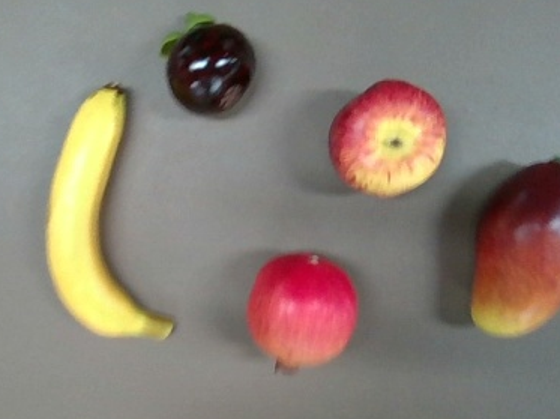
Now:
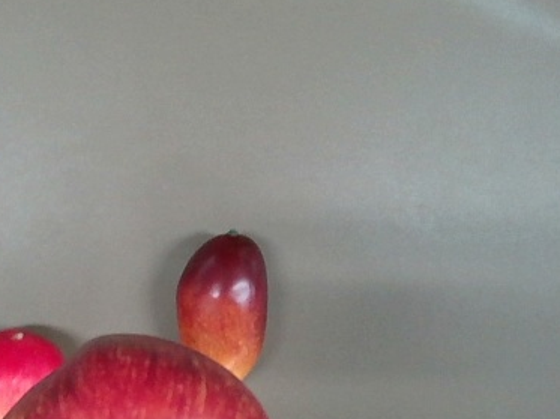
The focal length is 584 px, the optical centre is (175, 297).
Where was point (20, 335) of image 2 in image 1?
[315, 260]
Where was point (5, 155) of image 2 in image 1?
[300, 71]
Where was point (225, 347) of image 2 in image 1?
[540, 283]
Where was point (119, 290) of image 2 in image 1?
[405, 219]
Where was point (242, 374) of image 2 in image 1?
[547, 315]
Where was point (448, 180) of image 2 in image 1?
out of view
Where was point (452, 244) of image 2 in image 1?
out of view
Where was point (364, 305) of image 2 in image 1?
out of view
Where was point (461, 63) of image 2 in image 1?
out of view
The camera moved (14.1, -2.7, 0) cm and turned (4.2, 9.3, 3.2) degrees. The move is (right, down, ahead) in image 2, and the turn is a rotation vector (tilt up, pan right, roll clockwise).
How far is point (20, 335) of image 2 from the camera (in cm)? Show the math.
Same point in image 1: (315, 260)
Lens distortion: small
Corrected for the turn = (315, 260) rotated by (-4.2, -9.3, -3.2) degrees = (216, 298)
Shift in x = 216 - 20 = 196 px
Pixels from centre = 216 - 175 = 41 px
Depth = (focal length * move right - pixels from centre * move ahead) / shift = (584 * 14.1 - 41 * 0) / 196 = (8234.4 - 0) / 196 = 8234.4 / 196 = 42.0 cm
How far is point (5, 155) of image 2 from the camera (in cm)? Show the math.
Same point in image 1: (300, 71)
Lens distortion: small
Corrected for the turn = (300, 71) rotated by (-4.2, -9.3, -3.2) degrees = (191, 119)
Shift in x = 191 - 5 = 186 px
Pixels from centre = 191 - 175 = 16 px
Depth = (focal length * move right - pixels from centre * move ahead) / shift = (584 * 14.1 - 16 * 0) / 186 = (8234.4 - 0) / 186 = 8234.4 / 186 = 44.3 cm
